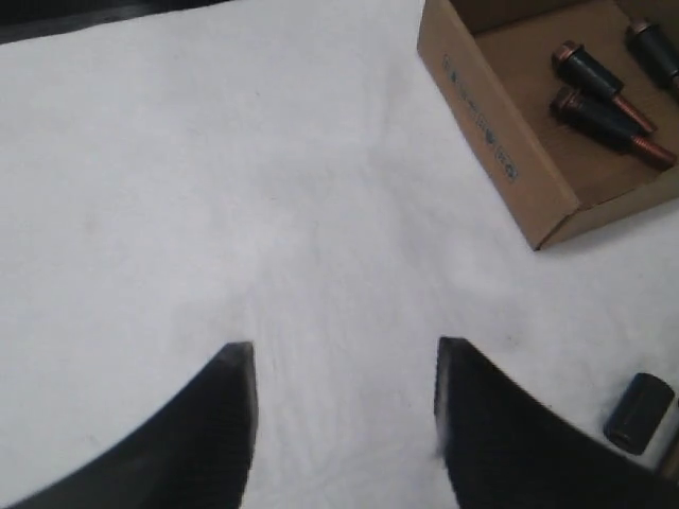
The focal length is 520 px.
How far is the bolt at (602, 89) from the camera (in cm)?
30.5
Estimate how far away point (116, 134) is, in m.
0.318
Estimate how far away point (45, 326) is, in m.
0.267
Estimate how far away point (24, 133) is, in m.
0.316
